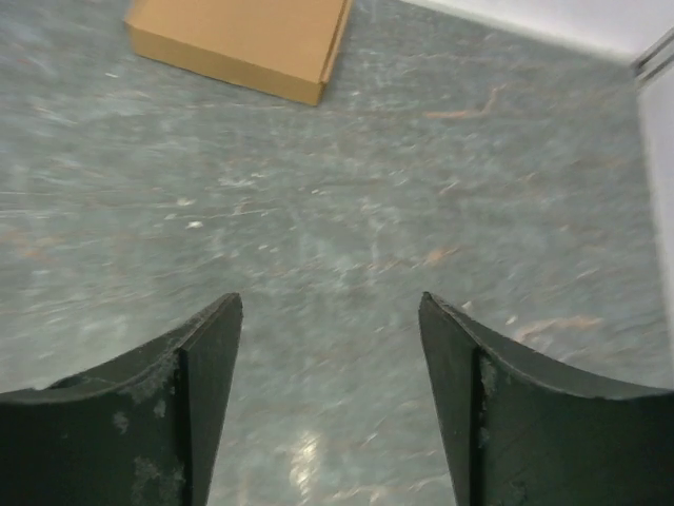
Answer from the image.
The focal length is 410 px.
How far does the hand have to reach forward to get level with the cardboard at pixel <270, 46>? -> 34.6 centimetres
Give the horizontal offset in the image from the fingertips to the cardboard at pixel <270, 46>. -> 5.9 centimetres to the left
